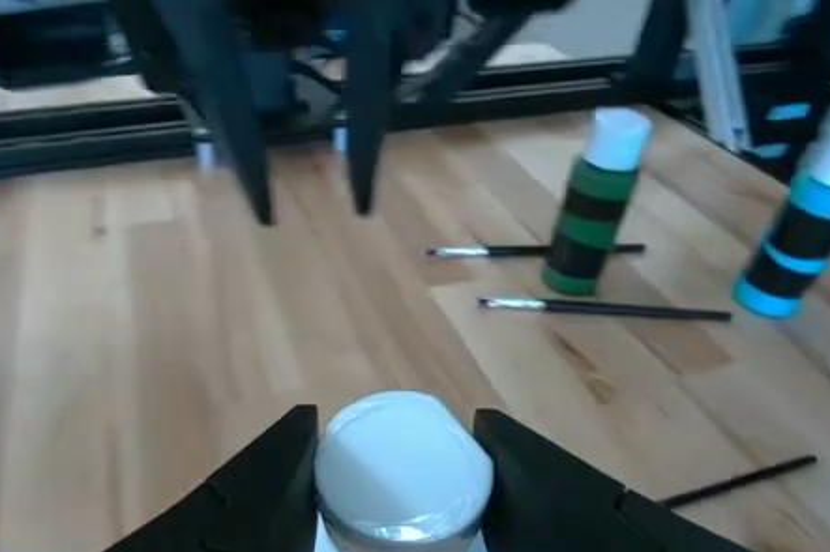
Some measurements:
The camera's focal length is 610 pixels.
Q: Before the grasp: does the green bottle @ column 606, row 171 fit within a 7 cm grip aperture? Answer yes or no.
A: yes
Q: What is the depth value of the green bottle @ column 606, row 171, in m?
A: Approximately 0.301 m.
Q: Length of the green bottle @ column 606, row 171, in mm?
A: It's 101 mm long.
